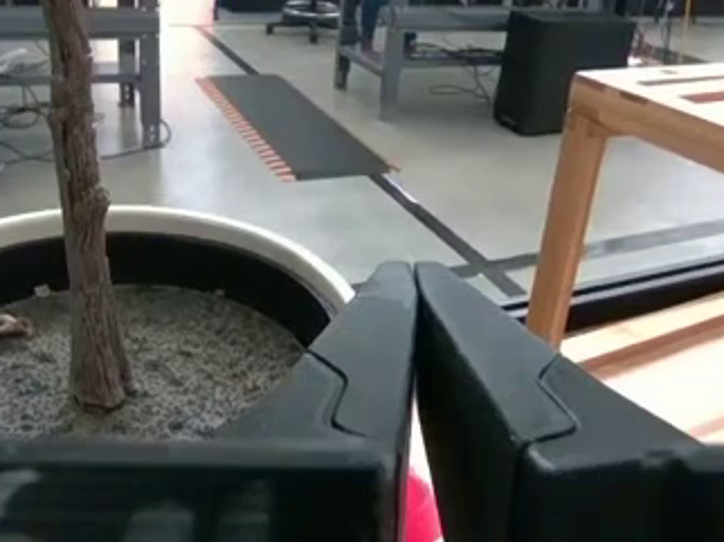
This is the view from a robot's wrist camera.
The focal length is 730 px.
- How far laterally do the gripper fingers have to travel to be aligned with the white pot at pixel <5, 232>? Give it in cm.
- left: 15.5 cm
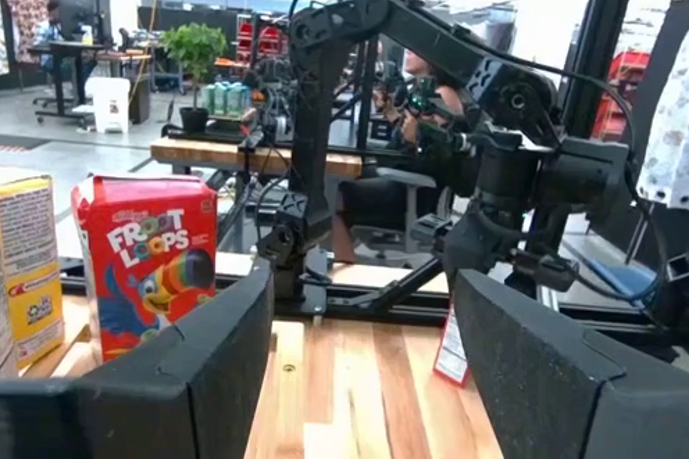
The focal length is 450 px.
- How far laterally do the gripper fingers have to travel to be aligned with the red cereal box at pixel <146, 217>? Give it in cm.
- left: 11.8 cm
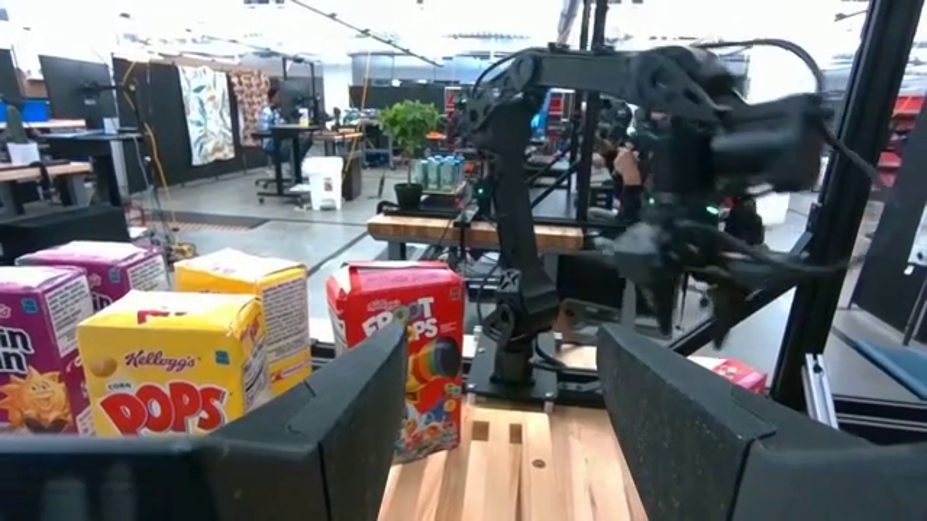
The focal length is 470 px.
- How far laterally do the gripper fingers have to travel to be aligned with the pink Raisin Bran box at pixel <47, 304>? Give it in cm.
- left: 24.1 cm
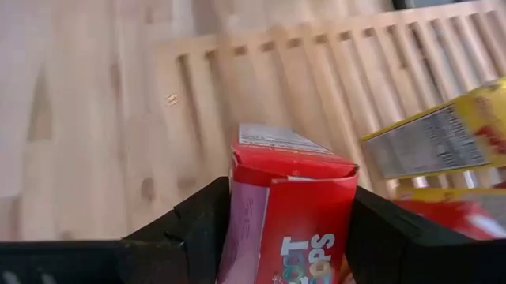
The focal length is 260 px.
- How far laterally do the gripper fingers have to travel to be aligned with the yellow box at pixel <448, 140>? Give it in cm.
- right: 9.9 cm
